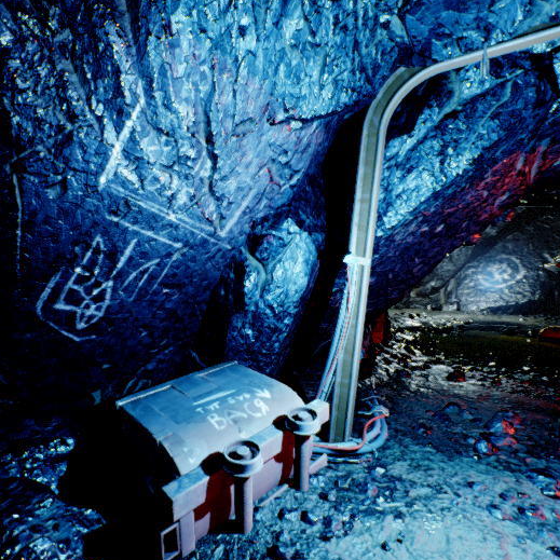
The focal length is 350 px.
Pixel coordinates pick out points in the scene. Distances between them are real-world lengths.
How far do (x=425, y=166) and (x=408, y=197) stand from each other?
31cm

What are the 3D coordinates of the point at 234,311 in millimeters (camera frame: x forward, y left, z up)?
(3639, 491, -339)

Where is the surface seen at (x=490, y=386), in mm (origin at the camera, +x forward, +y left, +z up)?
(5888, -3479, -1791)

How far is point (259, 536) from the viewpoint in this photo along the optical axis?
2.29m

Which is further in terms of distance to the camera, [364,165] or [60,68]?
[364,165]

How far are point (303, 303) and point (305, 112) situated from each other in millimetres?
1963

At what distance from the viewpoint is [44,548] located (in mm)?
1842

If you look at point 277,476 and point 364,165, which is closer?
point 277,476

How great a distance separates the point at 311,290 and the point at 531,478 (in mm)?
2679

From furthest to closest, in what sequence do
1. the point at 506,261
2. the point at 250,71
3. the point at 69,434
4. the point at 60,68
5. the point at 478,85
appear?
the point at 506,261 > the point at 478,85 > the point at 69,434 > the point at 250,71 > the point at 60,68

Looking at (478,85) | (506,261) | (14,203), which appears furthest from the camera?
(506,261)

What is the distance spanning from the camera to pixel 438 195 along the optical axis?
3591 millimetres

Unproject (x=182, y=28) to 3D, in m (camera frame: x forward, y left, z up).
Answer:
(2.16, 0.60, 1.53)

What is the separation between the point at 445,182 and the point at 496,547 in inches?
117

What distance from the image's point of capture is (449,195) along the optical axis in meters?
3.66

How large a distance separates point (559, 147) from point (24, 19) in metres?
4.63

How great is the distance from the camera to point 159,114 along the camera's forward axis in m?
2.37

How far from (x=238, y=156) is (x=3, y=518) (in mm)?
2967

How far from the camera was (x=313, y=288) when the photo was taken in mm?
4233

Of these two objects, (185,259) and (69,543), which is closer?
(69,543)

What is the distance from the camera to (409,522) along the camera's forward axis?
2499 millimetres

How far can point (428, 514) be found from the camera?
2593 millimetres

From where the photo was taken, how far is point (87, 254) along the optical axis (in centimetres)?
258
